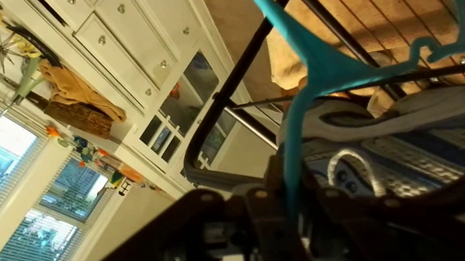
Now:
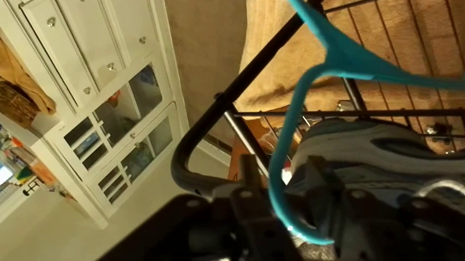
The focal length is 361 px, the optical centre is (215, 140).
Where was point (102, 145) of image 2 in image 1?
[174, 137]
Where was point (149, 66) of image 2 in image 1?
[199, 52]
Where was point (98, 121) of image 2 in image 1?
[165, 116]
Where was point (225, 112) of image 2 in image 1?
[224, 108]
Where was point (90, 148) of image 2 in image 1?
[165, 142]
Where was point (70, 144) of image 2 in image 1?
[147, 143]
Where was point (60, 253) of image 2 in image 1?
hidden
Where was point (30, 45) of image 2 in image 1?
[90, 66]
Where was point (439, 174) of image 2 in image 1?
[361, 139]
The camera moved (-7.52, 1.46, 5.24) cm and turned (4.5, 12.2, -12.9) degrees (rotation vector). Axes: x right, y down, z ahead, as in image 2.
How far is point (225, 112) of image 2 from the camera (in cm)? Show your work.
Same point in image 1: (224, 108)
Lens distortion: small
Without the rotation = (224, 108) rotated by (-4.5, -12.2, 12.9) degrees = (151, 130)
Parallax in x = 151 - 225 = -74 px
Pixels from centre = 151 - 215 = -64 px
Depth = (focal length · move right - pixels from centre · move ahead) / parallax = (361 · (-7.52) - (-64) · 5.24) / (-74) = (-2714.72 - (-335.36)) / (-74) = -2379.36 / (-74) = 32.2 cm
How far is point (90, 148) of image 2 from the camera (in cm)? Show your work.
Same point in image 1: (165, 142)
Lens distortion: small
Without the rotation = (165, 142) rotated by (-4.5, -12.2, 12.9) degrees = (81, 150)
Parallax in x = 81 - 90 = -9 px, too small to triangulate
Depth by eye ≈ 222.4 cm
